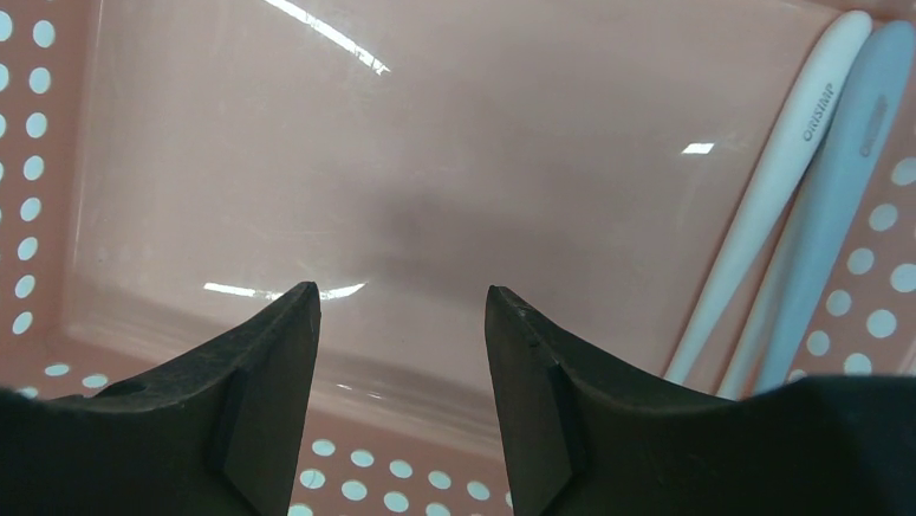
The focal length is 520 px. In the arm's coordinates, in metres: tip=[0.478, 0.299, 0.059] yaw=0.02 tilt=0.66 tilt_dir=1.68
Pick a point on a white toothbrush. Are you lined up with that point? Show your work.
White toothbrush: at (796, 136)
Spot straight below the gripper: (410, 256)
Error right in the image ~ 0.126 m
Error up in the image ~ 0.044 m
Image right, in the arm's axes = (cos(yaw), sin(yaw)) = (cos(0.02), sin(0.02)) = (1.000, 0.020)
Image up, in the arm's axes = (-sin(yaw), cos(yaw)) = (-0.020, 1.000)
Move = error right * image right + error up * image up = 0.126 * (1.000, 0.020) + 0.044 * (-0.020, 1.000) = (0.125, 0.047) m
New position = tip + move = (0.478, 0.299) + (0.125, 0.047) = (0.603, 0.346) m
Distance to move = sqrt(0.125**2 + 0.047**2) = 0.134 m
Lined up (within 0.02 m)? 0.134 >= 0.02, so no
